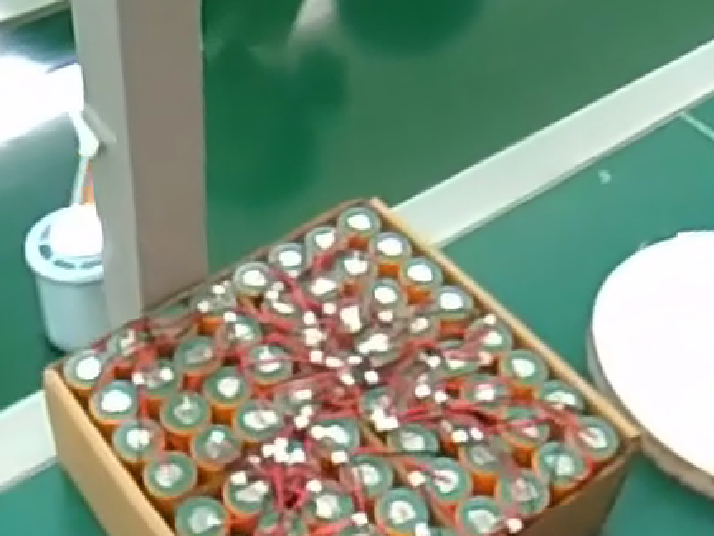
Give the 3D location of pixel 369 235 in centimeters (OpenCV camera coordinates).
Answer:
(0.5, -1.7, 57.6)

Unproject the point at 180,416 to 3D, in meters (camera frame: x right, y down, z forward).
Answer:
(-0.076, 0.062, 0.494)

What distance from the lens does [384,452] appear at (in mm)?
491

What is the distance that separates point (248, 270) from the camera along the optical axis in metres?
0.56

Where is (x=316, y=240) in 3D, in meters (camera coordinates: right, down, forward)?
(-0.021, -0.015, 0.568)

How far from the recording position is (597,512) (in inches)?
19.59

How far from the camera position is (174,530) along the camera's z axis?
18.07 inches

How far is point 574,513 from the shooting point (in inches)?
19.27

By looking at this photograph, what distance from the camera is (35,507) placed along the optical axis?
0.53 meters

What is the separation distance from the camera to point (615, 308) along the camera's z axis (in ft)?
2.06

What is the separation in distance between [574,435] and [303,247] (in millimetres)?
155

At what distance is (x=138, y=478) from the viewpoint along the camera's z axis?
1.548 ft

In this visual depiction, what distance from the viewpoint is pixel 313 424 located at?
49.3 centimetres
